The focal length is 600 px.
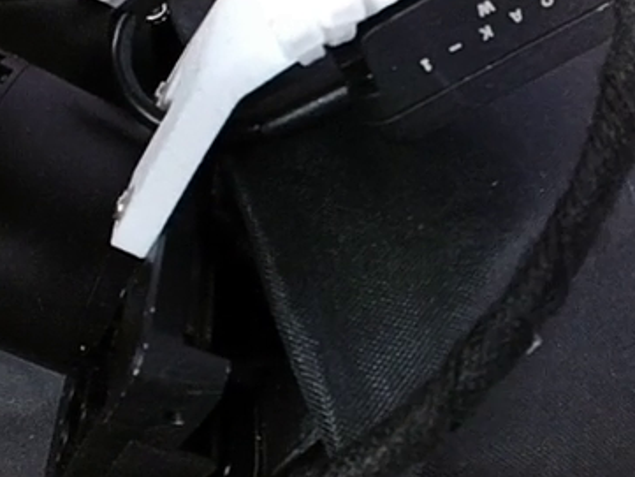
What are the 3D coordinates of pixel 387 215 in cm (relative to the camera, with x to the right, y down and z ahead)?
(1.3, -0.4, 10.7)

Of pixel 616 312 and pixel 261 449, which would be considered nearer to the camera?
pixel 261 449

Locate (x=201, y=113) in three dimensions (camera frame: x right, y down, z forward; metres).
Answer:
(-0.017, -0.018, 0.088)

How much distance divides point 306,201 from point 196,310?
1.13 inches

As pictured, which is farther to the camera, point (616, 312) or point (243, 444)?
point (616, 312)

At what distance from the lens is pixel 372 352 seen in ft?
0.31

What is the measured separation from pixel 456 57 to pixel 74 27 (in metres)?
0.14

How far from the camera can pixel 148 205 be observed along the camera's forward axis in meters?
0.09

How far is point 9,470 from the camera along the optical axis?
0.16 m

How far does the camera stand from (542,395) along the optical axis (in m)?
0.14

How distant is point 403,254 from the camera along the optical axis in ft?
0.35

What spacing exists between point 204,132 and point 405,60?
1.25 inches

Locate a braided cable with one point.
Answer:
(604, 136)

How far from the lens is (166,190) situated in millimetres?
93

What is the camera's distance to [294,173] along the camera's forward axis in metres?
0.11

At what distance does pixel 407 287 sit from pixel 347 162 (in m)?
0.03

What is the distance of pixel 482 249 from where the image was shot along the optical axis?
11.1cm

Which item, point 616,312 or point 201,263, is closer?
point 201,263
